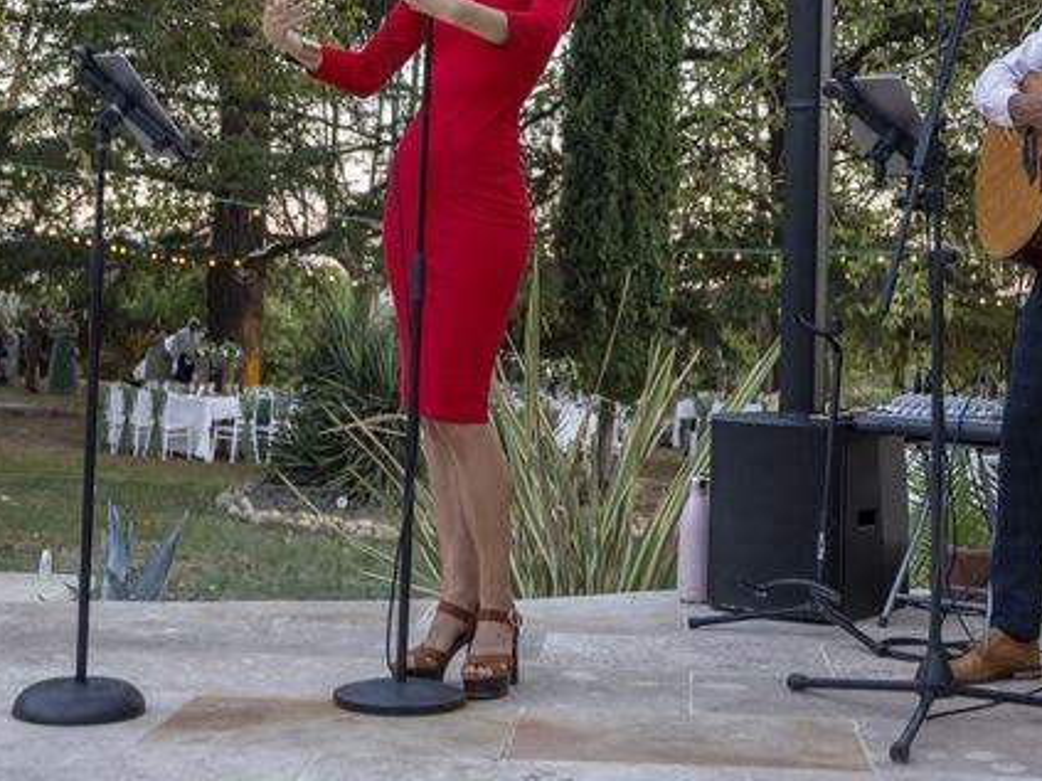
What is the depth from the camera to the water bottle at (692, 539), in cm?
476.6
